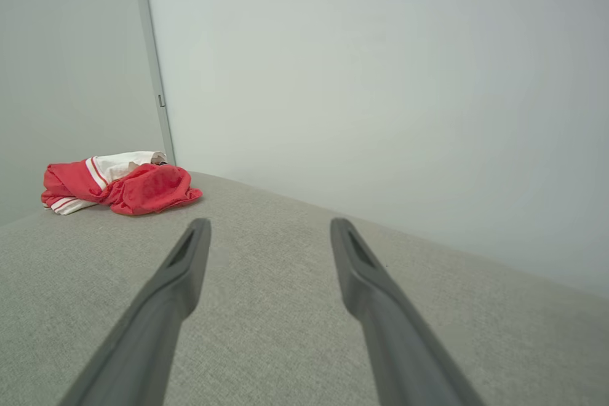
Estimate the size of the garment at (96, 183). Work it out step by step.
Physical size ≈ 24.0 cm
Edge pixels: (44, 183), (189, 183)
Size in the image = 189 - 44 = 145 px
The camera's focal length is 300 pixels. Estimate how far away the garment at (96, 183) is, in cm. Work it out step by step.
Depth = focal length * physical size / size in the image = 300 * 24.0 / 145 = 49.7 cm
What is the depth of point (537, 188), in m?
0.447
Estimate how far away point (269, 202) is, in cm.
50.1
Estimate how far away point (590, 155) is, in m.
0.397
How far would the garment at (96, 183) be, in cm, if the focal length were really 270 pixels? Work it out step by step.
Depth = focal length * physical size / size in the image = 270 * 24.0 / 145 = 44.7 cm
